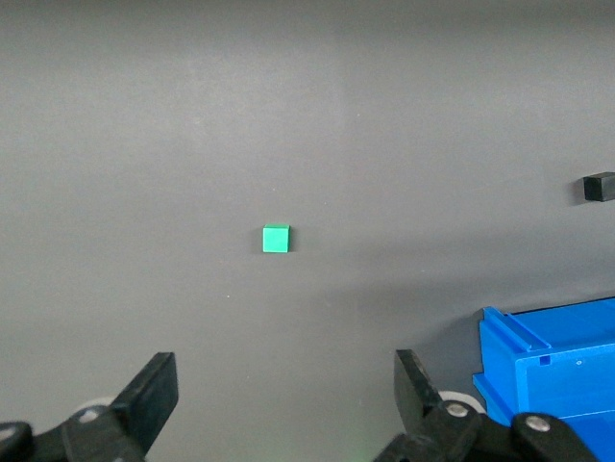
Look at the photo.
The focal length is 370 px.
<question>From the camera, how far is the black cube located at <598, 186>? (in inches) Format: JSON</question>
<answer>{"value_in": 21.3}</answer>
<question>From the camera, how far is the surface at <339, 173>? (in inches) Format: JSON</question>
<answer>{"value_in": 21.8}</answer>
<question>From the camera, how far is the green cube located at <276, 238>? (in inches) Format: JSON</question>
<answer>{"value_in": 21.7}</answer>
